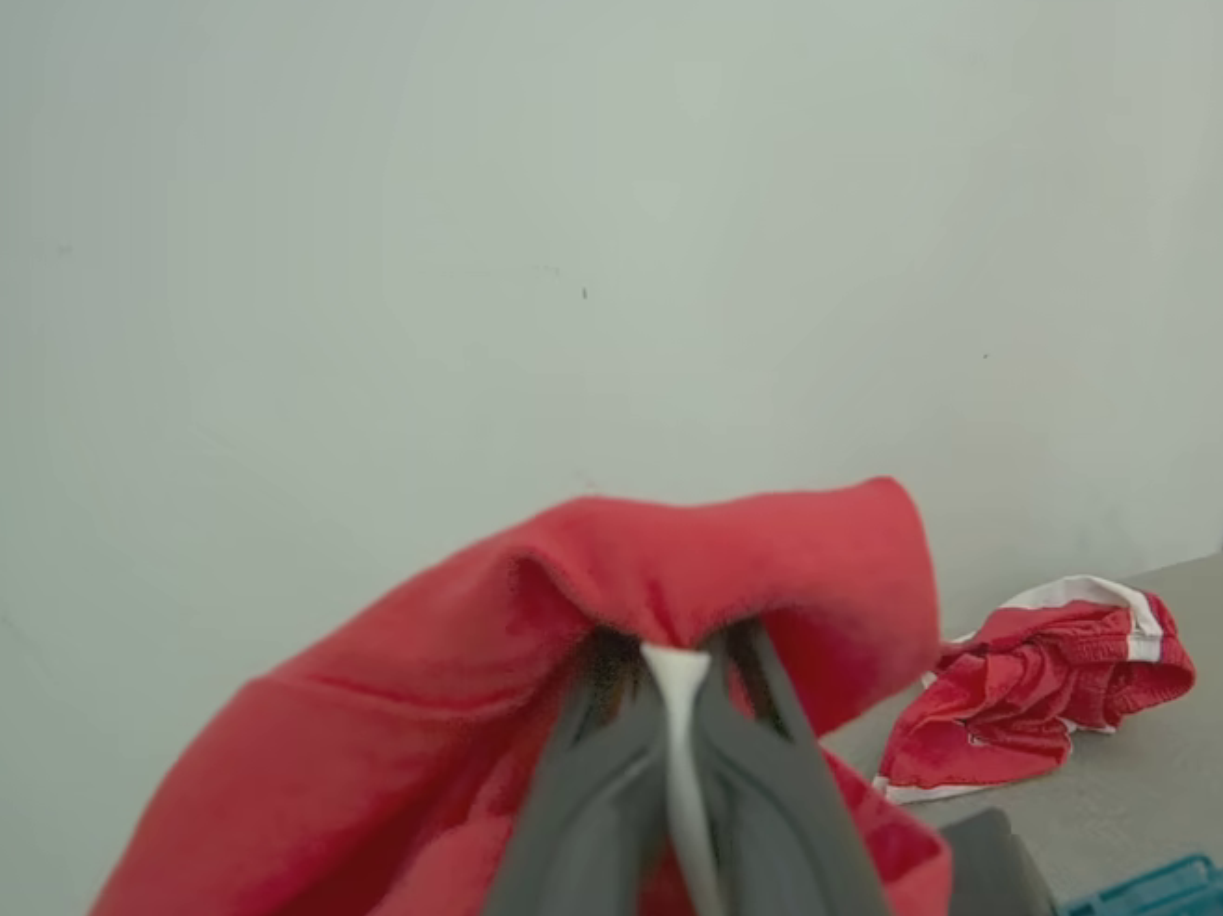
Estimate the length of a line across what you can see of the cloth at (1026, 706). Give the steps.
Real size ≈ 9.8 cm
Opposite edges: (979, 626), (1060, 764)
Size in pixels = sqrt((1060 - 979)^2 + (764 - 626)^2) = 160 px
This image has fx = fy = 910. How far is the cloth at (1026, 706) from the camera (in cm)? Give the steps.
Depth = focal length * real size / size in pixels = 910 * 9.8 / 160 = 55.7 cm
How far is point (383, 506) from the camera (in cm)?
67.1
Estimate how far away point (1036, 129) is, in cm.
95.8
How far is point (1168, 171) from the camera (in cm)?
113.3
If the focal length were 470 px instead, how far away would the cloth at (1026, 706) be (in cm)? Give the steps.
Depth = focal length * real size / size in pixels = 470 * 9.8 / 160 = 28.8 cm
